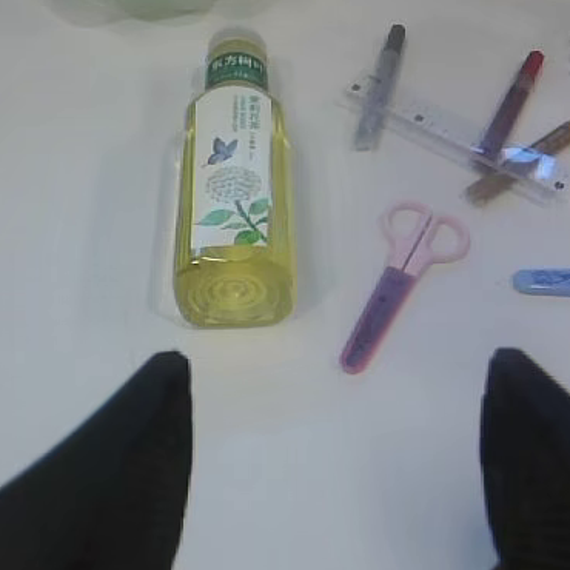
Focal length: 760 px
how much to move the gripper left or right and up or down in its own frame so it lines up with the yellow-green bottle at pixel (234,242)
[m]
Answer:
Move the gripper 0.047 metres left and 0.074 metres down.
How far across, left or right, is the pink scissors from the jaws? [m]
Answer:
It comes to 0.048 metres right.
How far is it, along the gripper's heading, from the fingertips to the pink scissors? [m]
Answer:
Looks like 0.307 metres.
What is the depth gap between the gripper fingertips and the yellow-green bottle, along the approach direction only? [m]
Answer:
Looks like 0.237 metres.
